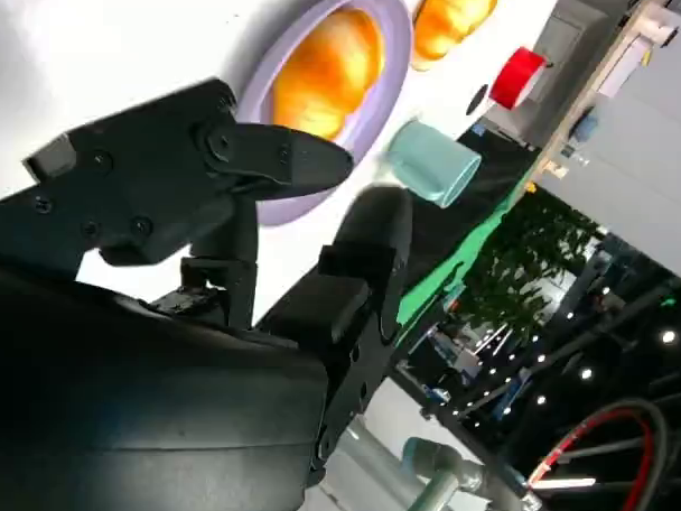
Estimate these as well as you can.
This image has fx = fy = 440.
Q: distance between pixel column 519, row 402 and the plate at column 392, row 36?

Around 190.9 inches.

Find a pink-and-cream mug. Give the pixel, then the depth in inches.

Pink-and-cream mug not visible.

